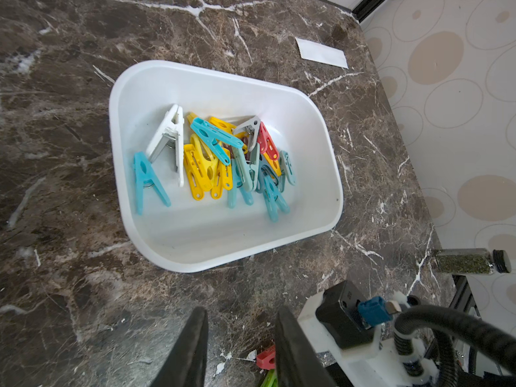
Question: Does the end effector need a leftward or rightward shift to align with the white storage box @ (194, 235)?
Answer: left

Question: is the red clothespin @ (267, 356) more right than the gripper fingers
Answer: yes

Question: Ignoring left-right and up-down, how far ahead of the fingers along the gripper's axis is the red clothespin @ (267, 356)? Measure in mm.
Answer: 74

